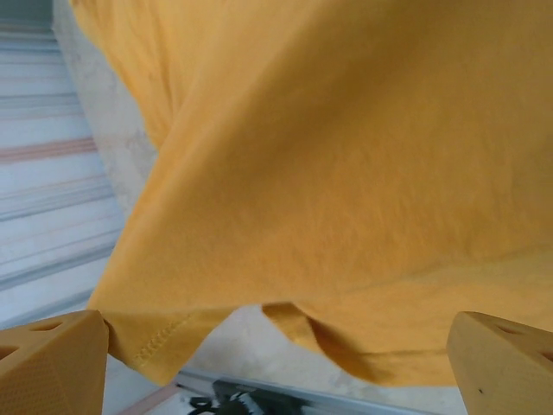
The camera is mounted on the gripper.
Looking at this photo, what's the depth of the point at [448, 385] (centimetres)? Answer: 20 cm
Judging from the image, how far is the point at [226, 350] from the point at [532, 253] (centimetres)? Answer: 38 cm
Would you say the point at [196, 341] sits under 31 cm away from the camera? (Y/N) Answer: Y
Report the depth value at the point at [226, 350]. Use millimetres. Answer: 438 mm
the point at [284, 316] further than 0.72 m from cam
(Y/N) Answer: N
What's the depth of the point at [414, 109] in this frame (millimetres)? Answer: 142 mm
